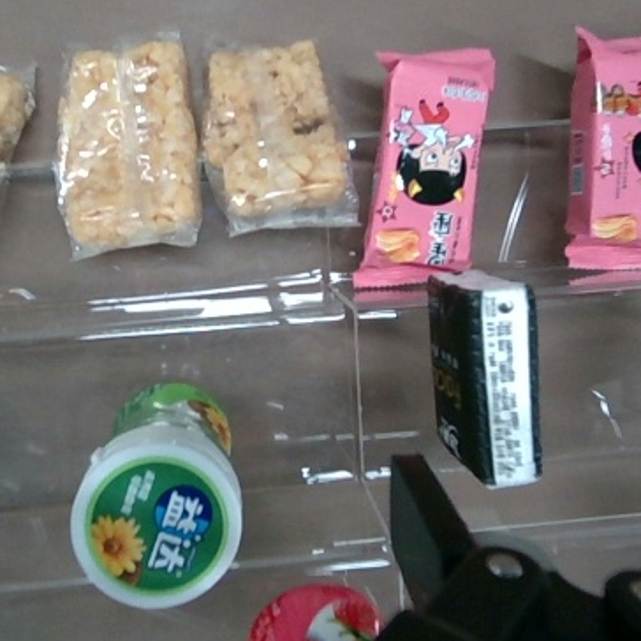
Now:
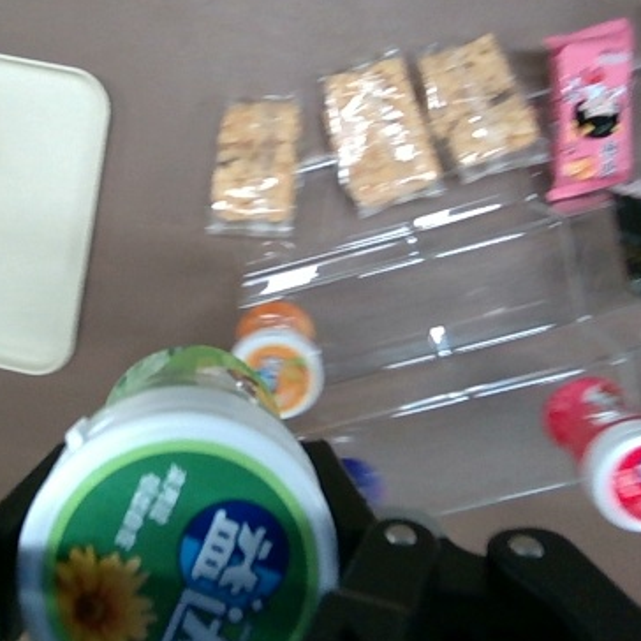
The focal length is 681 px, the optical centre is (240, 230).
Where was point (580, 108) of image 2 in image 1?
[408, 154]
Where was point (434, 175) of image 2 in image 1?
[184, 212]
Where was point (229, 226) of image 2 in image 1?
out of view
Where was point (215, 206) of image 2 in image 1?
out of view
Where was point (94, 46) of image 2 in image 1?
out of view
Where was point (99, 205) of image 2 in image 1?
out of view
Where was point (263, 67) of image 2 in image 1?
out of view
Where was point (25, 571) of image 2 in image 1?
on the gripper
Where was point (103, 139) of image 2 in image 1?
out of view
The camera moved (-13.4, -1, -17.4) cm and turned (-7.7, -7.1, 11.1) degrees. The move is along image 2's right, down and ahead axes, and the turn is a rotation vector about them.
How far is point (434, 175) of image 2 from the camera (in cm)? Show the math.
In image 1: (184, 212)
Lens distortion: small
With the camera's turn undone = (184, 212) rotated by (7.7, 7.1, -11.1) degrees = (257, 123)
Disparity in x = 257 − 434 = -177 px
Pixels from centre = 257 − 240 = 17 px
Depth = (focal length × move right − pixels from centre × move ahead) / disparity = (681 × (-13.4) − 17 × (-17.4)) / (-177) = (-9125.4 − (-295.8)) / (-177) = -8829.6 / (-177) = 49.9 cm
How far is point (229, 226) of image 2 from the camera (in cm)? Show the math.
In image 1: out of view, so can't triangulate
Depth ≈ 51.8 cm
